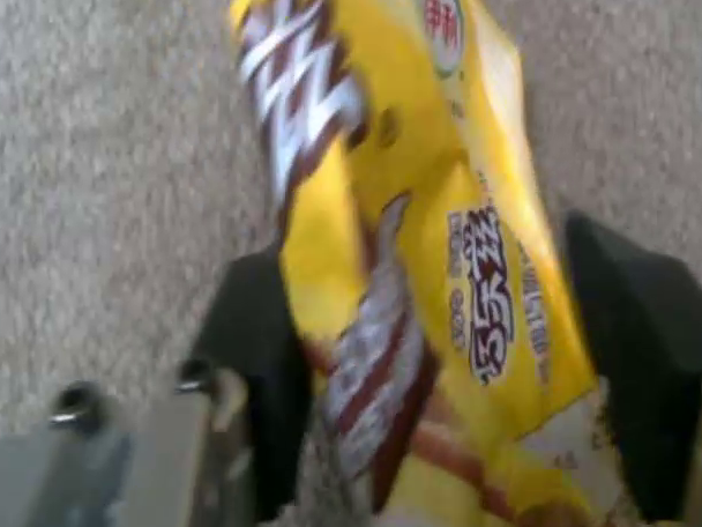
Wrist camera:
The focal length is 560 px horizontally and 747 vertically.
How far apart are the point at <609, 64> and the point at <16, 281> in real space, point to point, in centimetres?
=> Somewhere around 14 centimetres.
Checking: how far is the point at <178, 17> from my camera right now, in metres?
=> Maybe 0.14 metres.
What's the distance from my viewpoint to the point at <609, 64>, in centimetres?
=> Roughly 13 centimetres.
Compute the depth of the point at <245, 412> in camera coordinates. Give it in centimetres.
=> Depth: 8 centimetres.
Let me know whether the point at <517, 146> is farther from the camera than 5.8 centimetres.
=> Yes.
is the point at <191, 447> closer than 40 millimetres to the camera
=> No.
